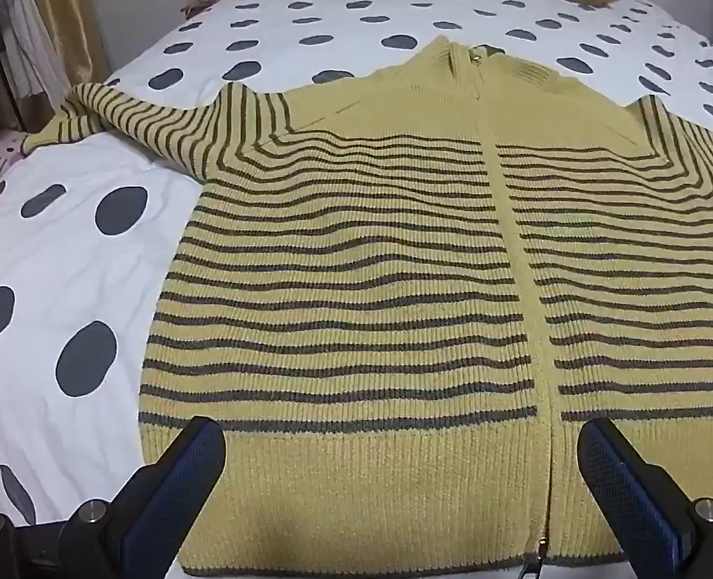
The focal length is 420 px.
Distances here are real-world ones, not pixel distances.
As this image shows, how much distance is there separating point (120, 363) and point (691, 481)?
0.383m

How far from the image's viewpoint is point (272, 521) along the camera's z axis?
0.199m

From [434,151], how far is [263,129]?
182 mm

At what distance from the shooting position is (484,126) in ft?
1.315

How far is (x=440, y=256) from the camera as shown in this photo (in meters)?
0.288

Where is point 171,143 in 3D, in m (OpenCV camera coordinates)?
(-0.199, -0.153, 0.400)

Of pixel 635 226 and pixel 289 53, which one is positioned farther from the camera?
pixel 289 53

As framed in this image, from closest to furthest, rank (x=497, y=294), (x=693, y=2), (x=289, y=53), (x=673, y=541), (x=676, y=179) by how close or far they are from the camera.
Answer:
(x=673, y=541) → (x=497, y=294) → (x=676, y=179) → (x=289, y=53) → (x=693, y=2)

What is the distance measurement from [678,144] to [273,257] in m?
0.442

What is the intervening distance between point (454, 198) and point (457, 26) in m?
0.545

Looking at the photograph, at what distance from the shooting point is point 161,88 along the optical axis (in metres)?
0.554

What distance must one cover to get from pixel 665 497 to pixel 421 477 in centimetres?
15.3

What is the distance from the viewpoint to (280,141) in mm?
393

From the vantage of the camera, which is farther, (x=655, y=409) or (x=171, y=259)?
(x=171, y=259)

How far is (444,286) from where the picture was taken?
26.7cm

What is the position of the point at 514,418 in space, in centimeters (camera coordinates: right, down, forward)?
(8.3, 6.9, 20.7)

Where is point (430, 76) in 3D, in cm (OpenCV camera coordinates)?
(8.7, -26.7, 47.5)

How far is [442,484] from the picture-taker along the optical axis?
19.8 centimetres

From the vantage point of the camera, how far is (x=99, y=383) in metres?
0.257

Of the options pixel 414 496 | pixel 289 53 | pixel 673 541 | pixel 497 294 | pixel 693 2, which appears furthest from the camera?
pixel 693 2

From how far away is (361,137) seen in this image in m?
0.395

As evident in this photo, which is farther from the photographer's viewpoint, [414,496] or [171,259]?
[171,259]

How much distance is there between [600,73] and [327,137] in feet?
1.537
